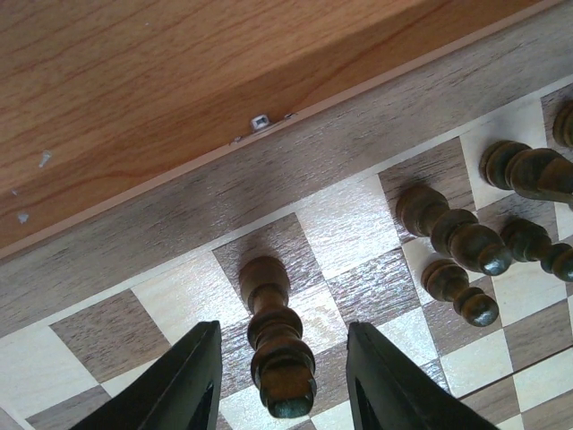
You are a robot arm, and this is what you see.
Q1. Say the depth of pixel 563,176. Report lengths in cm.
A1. 9.1 centimeters

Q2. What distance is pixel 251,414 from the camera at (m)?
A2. 0.144 meters

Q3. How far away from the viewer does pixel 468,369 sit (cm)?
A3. 15.4 centimeters

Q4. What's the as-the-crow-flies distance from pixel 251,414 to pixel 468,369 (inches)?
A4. 3.8 inches

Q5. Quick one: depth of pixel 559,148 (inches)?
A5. 4.9 inches

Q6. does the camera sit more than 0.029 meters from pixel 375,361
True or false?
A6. true

